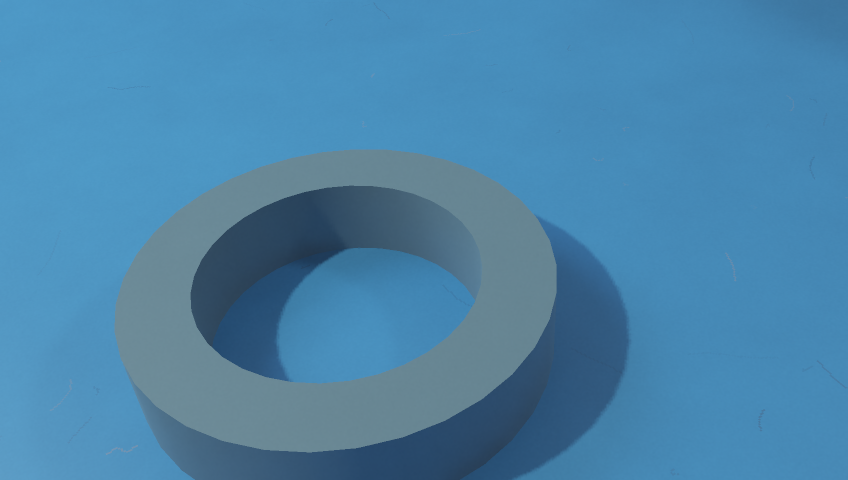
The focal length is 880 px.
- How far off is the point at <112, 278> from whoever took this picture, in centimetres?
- Approx. 27.0 cm
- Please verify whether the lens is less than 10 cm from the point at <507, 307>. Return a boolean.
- False
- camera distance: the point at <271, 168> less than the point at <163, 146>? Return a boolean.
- True
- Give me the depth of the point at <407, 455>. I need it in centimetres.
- Approx. 19.2 cm
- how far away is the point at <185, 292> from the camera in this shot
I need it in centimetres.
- Approx. 22.7 cm
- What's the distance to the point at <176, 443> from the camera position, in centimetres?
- Approx. 20.5 cm
